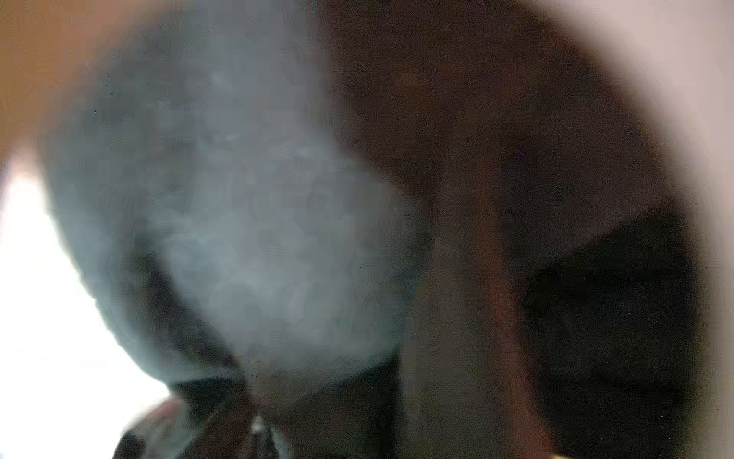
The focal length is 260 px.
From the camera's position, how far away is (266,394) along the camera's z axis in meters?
0.080

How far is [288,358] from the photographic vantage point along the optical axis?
0.091 metres

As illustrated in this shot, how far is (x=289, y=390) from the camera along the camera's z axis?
3.31 inches

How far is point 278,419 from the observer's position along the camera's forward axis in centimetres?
8.1

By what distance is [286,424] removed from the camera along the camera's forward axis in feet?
0.261

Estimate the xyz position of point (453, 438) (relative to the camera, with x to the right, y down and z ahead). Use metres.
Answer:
(0.021, 0.044, 0.058)

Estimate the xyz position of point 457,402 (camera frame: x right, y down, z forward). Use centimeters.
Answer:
(2.2, 3.7, 5.9)

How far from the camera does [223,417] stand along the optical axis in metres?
0.065

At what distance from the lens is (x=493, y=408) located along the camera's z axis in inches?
2.10

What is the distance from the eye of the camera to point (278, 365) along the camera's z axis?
0.292 ft

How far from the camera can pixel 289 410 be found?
0.081 m
